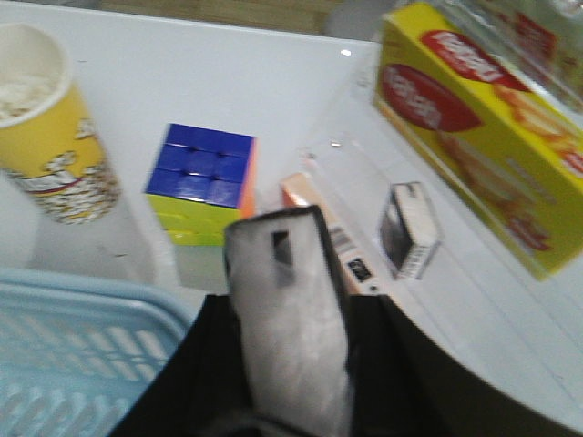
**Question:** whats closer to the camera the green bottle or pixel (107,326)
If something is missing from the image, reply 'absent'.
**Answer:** absent

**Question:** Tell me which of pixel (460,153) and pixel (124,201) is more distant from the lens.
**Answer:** pixel (124,201)

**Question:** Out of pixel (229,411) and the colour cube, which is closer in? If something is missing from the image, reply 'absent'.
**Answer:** pixel (229,411)

